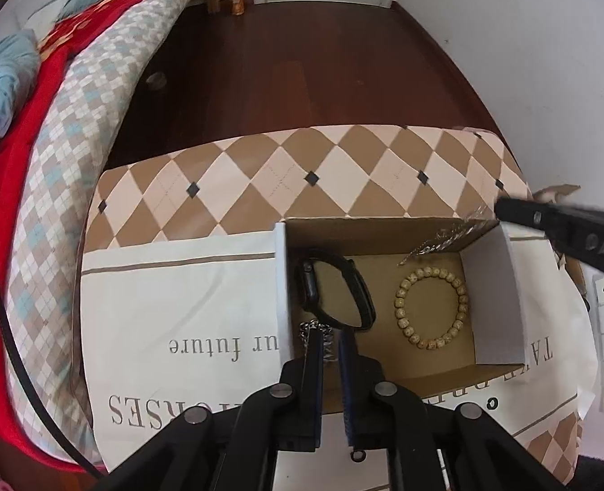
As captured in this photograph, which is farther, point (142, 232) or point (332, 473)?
point (142, 232)

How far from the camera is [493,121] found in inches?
33.60

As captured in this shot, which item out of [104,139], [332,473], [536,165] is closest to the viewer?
[332,473]

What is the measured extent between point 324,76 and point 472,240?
103.4 cm

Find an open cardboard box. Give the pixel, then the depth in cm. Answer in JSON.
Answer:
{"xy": [495, 300], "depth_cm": 18.7}

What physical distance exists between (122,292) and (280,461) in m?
0.211

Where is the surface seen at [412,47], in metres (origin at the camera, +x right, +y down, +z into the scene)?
(0.577, -1.113, 1.146)

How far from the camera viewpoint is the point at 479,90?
0.891m

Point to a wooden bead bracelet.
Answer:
(430,303)

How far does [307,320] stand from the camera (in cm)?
21.6

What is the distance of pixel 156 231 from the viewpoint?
0.247 meters

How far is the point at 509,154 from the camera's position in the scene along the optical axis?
12.09 inches

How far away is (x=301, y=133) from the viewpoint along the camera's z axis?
0.289 meters

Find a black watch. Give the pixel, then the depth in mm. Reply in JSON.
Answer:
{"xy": [336, 287], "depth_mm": 231}

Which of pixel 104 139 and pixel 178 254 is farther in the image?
pixel 104 139

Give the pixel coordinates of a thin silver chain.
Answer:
[446,240]

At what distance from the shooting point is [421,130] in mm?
302

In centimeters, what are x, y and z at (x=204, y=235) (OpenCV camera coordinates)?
(-9.1, -1.0, 24.6)

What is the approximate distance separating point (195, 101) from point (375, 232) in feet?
3.365

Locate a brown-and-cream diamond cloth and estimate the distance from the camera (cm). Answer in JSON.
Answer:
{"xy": [306, 174], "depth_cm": 27.0}

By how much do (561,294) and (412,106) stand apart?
0.950m

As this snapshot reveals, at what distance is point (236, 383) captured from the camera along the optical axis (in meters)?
0.202
